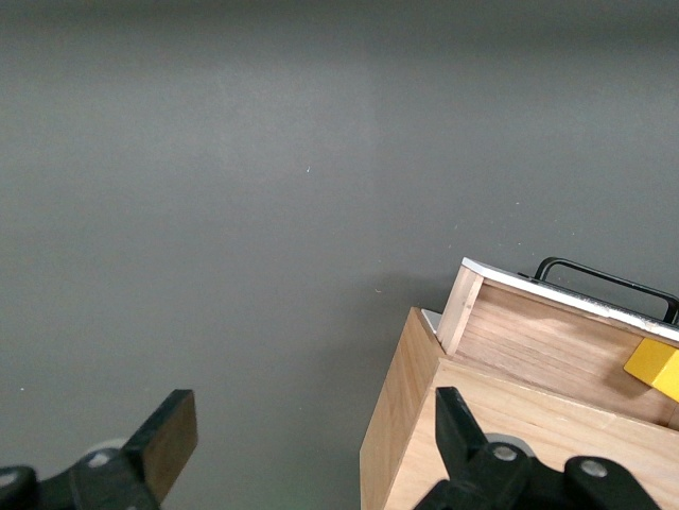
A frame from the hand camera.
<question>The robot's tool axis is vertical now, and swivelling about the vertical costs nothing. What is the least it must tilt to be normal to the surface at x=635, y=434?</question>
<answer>About 2 deg.</answer>
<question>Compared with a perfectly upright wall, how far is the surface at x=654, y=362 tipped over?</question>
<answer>About 4 deg.</answer>
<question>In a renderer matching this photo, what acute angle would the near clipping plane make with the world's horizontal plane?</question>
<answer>About 9 deg.</answer>
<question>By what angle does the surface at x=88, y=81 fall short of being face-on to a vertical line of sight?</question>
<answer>About 0 deg.</answer>
